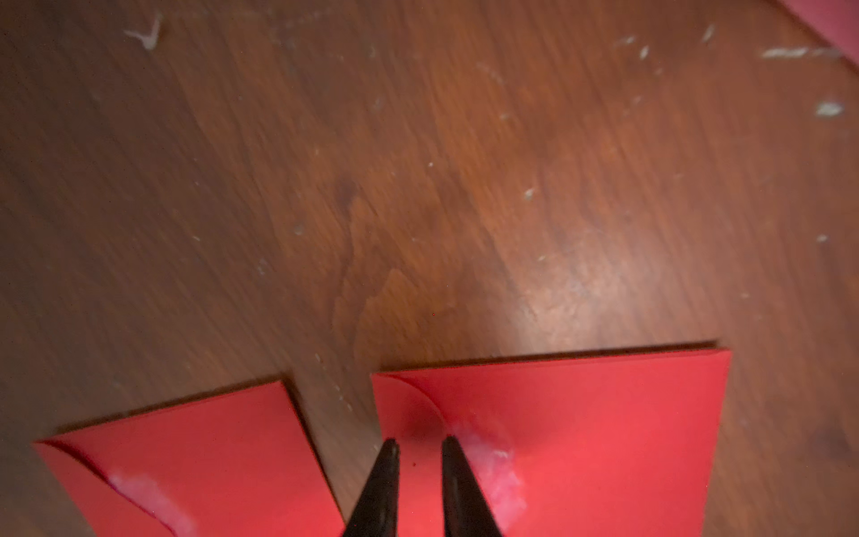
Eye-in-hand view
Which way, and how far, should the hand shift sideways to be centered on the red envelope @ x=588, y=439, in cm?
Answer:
Right 6 cm.
